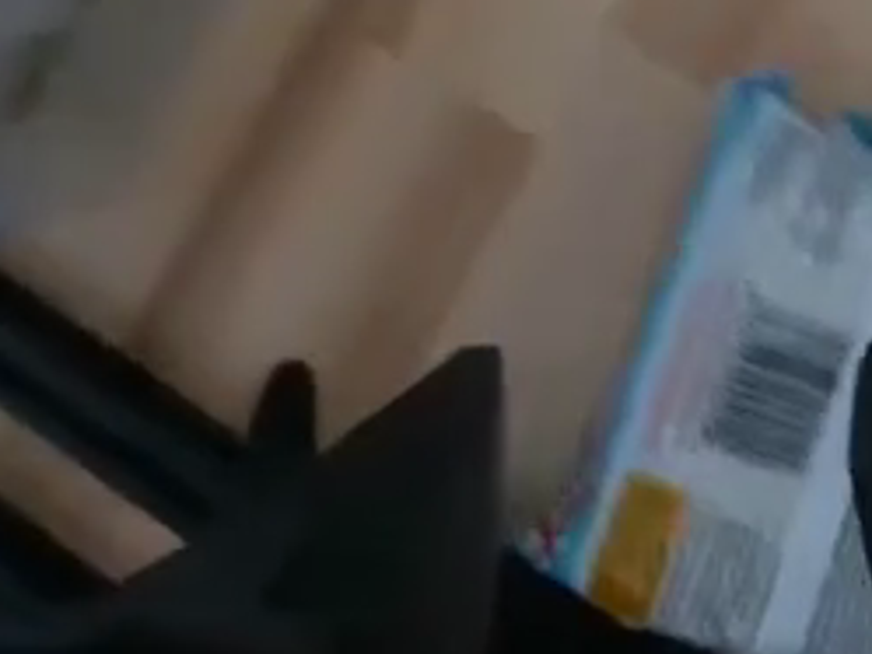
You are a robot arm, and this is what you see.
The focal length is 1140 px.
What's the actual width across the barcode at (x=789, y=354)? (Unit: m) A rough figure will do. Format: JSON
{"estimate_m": 0.02}

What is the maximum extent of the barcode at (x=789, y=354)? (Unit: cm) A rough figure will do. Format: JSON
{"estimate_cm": 3}

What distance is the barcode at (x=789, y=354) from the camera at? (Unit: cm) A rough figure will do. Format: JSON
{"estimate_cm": 22}

